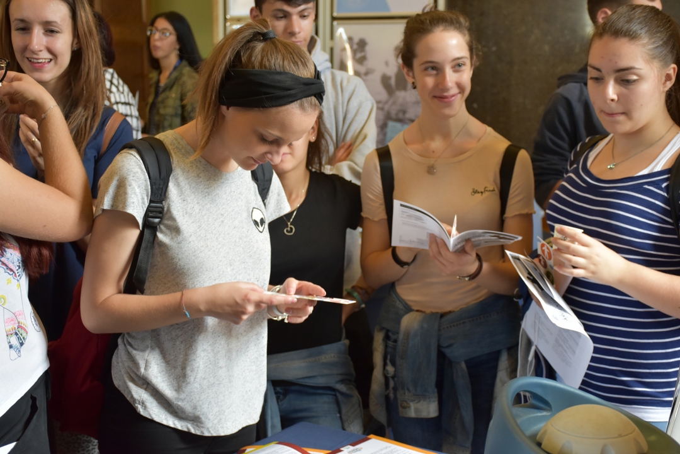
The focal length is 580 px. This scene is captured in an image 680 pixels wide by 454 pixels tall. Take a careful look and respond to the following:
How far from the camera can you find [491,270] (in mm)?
1769

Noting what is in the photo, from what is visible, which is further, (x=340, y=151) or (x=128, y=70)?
(x=128, y=70)

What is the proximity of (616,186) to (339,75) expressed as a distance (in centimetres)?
158

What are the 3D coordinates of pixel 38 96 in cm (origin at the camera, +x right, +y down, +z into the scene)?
(-69, -30, 133)

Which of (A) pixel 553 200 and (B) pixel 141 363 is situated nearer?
(B) pixel 141 363

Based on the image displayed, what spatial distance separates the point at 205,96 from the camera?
4.31 feet

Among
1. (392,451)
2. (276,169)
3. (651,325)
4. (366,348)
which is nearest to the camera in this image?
(392,451)

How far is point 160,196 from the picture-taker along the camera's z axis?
1.25 metres

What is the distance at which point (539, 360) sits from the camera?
66.1 inches

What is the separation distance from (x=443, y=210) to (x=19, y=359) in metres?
1.24

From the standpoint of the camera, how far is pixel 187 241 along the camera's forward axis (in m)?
1.29

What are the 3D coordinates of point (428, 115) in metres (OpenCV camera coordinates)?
(0.30, -0.38, 1.95)

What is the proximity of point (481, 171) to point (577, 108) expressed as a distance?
772 millimetres

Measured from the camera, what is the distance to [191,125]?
4.56 feet

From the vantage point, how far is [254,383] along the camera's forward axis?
1452 mm

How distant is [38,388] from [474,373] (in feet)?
4.06

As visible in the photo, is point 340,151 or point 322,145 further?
point 340,151

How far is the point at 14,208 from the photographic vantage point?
1.12m

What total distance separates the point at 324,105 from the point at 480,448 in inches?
61.4

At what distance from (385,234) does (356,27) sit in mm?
1903

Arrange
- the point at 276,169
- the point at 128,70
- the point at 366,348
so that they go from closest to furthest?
the point at 276,169 → the point at 366,348 → the point at 128,70

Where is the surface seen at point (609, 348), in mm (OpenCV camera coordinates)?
(685, 308, 1473)

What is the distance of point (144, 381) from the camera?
4.31 ft
